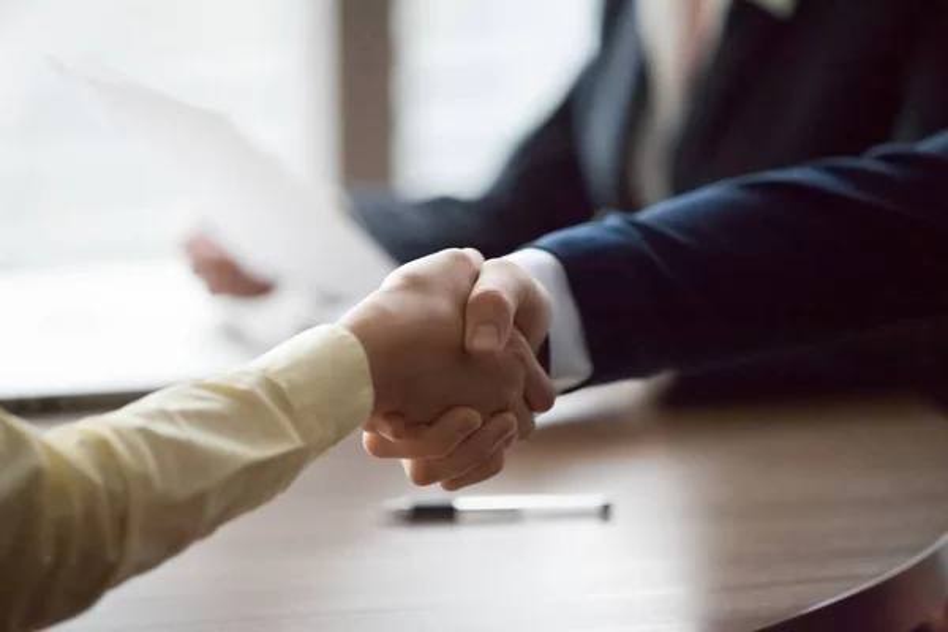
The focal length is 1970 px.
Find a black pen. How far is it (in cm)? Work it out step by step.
Location: (498, 507)
Edges: (386, 509), (610, 504)
Size in the image = sqrt((610 - 386)**2 + (509 - 504)**2) = 224 px
Actual size ~ 12.8 cm
Depth = focal length * actual size / size in the image = 1970 * 12.8 / 224 = 112.6 cm
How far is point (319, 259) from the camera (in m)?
1.364
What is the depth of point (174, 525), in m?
0.901
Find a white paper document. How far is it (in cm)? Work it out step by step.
Location: (247, 193)
Edges: (54, 60), (370, 291)
Size in the image = sqrt((370 - 54)**2 + (291 - 60)**2) = 391 px
Actual size ~ 26.7 cm
Depth = focal length * actual size / size in the image = 1970 * 26.7 / 391 = 134.5 cm
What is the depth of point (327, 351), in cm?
98.2
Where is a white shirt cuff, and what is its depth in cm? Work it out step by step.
Location: (563, 318)
Edges: (537, 248), (579, 383)
Size in the image = sqrt((579 - 537)**2 + (383 - 248)**2) = 141 px
Actual size ~ 8.7 cm
Depth = focal length * actual size / size in the image = 1970 * 8.7 / 141 = 121.6 cm
